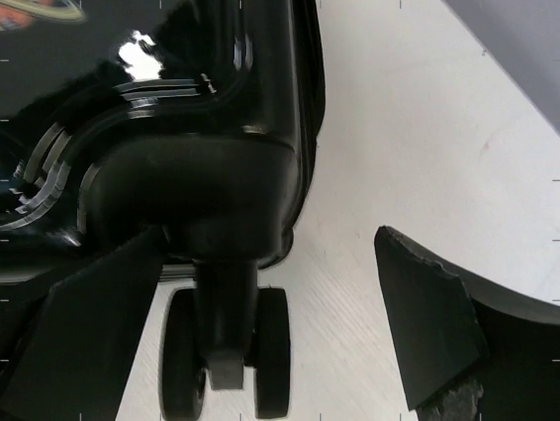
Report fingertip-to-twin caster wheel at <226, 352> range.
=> Roughly 4.5 cm
